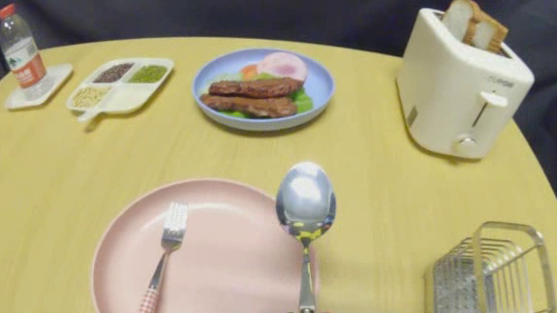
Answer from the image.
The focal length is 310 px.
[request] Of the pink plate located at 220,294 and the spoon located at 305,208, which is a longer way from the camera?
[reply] The pink plate is further away.
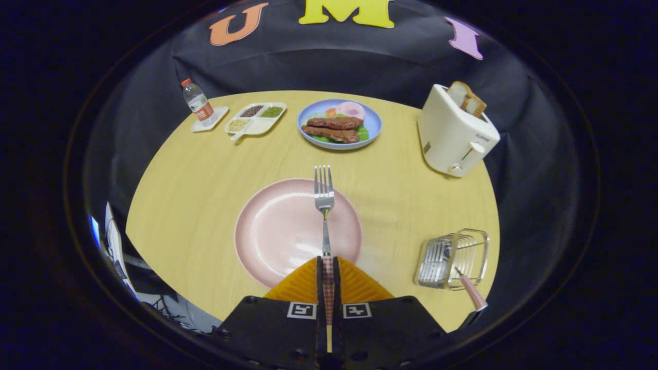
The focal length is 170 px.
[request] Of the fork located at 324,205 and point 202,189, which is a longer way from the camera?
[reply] Point 202,189 is further away.
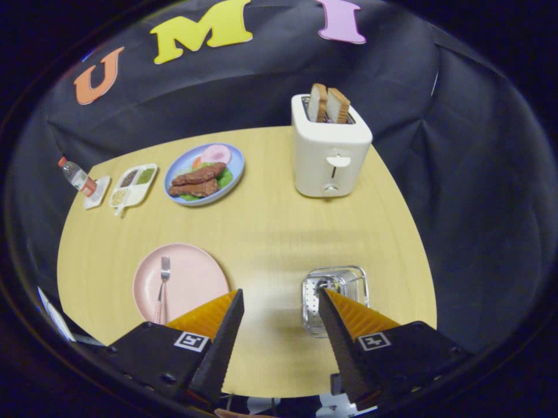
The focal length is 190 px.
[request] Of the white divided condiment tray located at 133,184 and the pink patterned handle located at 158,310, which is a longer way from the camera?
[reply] The white divided condiment tray is further away.
